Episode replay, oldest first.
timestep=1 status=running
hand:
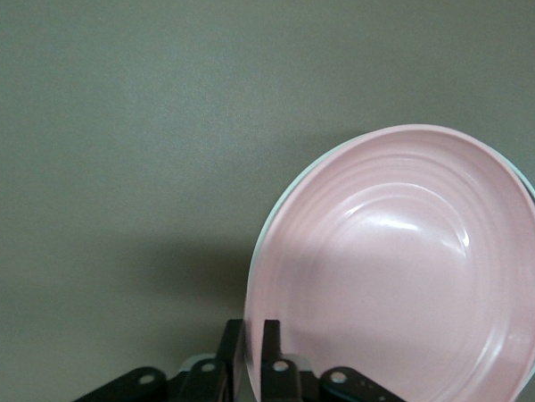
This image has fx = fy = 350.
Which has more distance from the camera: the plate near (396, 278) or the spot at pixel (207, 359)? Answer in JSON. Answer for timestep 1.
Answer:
{"value": "plate near (396, 278)"}
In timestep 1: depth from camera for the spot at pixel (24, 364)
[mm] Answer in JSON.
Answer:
{"value_mm": 207}
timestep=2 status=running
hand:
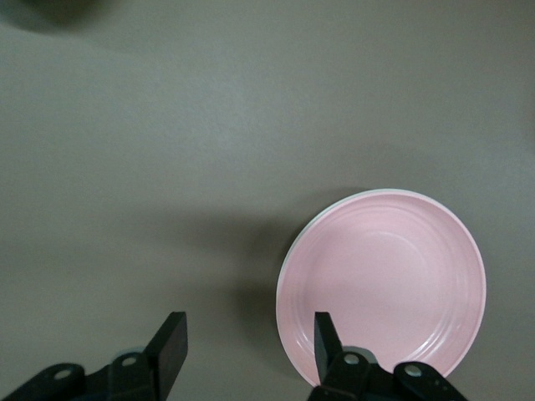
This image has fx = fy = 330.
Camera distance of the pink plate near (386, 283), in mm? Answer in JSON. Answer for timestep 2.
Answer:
{"value_mm": 308}
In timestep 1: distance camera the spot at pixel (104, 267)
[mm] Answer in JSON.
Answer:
{"value_mm": 209}
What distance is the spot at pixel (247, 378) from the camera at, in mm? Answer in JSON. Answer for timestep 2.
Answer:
{"value_mm": 315}
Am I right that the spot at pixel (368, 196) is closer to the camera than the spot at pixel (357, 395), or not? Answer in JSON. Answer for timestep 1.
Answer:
{"value": false}
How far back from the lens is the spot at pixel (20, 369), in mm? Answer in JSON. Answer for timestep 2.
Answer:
{"value_mm": 296}
